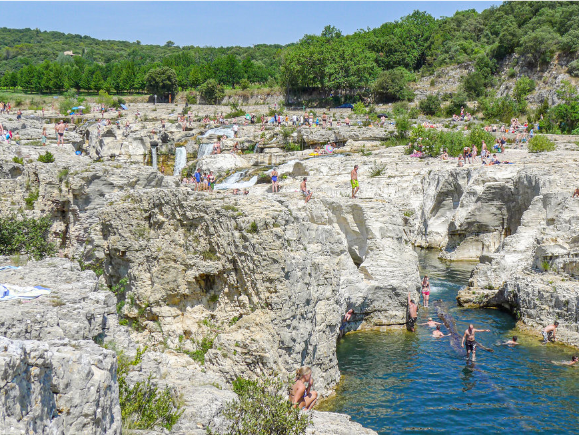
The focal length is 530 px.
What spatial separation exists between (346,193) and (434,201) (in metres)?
7.84

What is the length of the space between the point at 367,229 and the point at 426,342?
17.0 feet

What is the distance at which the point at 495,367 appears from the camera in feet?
60.3

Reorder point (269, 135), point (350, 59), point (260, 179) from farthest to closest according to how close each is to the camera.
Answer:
point (350, 59) > point (269, 135) > point (260, 179)

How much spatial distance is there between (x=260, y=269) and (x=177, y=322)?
3.19 meters

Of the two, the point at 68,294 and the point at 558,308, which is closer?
the point at 68,294

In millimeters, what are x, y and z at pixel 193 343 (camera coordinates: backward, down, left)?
(-14695, 3461, 2641)

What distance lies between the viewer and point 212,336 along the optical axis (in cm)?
1449

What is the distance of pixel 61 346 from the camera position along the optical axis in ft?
24.3

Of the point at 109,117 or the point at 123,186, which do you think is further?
the point at 109,117

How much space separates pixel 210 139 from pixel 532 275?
3450 centimetres

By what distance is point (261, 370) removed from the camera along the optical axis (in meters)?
13.7

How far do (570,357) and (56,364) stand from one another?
17745 millimetres

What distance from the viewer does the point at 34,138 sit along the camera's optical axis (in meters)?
32.3

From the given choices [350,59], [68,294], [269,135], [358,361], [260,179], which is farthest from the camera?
[350,59]

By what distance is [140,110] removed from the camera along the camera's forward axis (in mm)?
67985

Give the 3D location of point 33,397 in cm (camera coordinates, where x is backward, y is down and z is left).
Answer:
(-632, 211, 301)

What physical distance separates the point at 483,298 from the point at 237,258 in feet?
49.5

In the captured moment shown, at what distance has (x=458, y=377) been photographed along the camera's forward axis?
17694mm

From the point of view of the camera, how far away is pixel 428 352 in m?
19.7

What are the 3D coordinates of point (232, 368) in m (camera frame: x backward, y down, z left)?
(-13.96, 3.96, 1.48)

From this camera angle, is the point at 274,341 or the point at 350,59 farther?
the point at 350,59

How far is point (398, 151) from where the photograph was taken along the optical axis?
4360 centimetres
